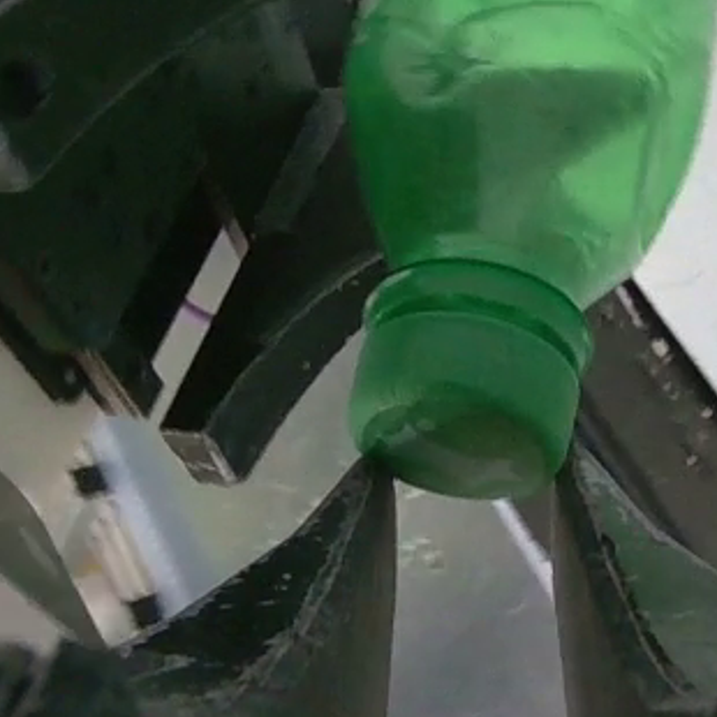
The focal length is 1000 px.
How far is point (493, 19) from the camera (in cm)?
14.4
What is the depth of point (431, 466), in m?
0.130
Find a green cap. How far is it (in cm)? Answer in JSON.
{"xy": [475, 341], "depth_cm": 12.6}
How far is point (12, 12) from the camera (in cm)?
12.5
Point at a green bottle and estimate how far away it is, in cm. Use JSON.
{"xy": [535, 31], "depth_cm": 14.3}
